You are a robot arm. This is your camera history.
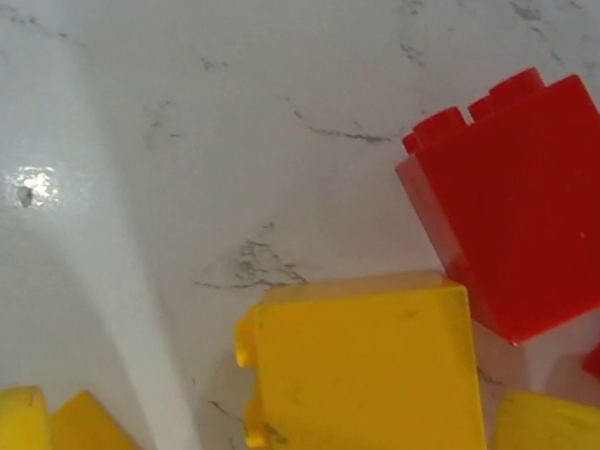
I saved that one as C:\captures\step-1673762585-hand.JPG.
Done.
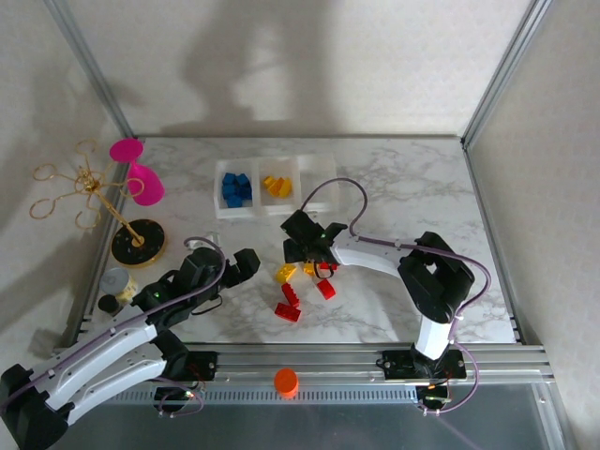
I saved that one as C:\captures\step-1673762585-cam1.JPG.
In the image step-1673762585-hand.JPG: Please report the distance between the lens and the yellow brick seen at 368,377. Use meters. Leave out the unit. 0.102
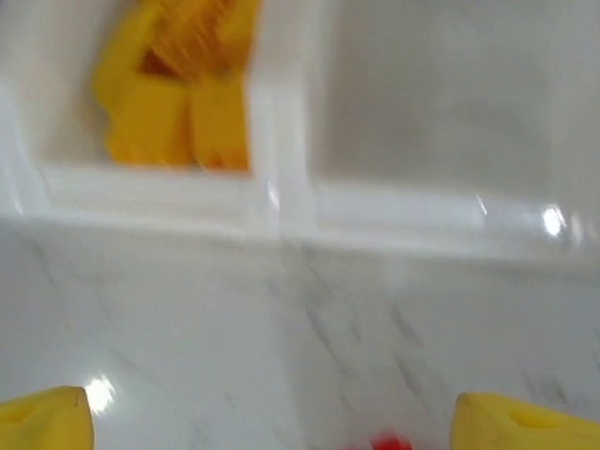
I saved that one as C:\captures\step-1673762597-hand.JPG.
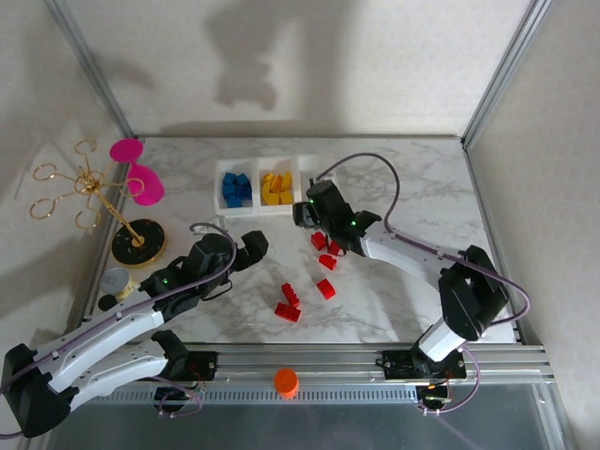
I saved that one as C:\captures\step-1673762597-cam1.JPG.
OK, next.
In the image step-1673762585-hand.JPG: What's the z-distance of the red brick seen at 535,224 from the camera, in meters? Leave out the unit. 0.100
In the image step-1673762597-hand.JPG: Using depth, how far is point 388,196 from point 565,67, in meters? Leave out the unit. 0.102
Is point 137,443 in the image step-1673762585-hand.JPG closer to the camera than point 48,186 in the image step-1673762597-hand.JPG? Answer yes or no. yes
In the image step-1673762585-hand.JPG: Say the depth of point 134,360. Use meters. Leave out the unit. 0.136
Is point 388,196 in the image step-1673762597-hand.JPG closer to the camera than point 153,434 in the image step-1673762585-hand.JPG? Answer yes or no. no
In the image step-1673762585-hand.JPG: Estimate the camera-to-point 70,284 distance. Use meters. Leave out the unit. 0.137
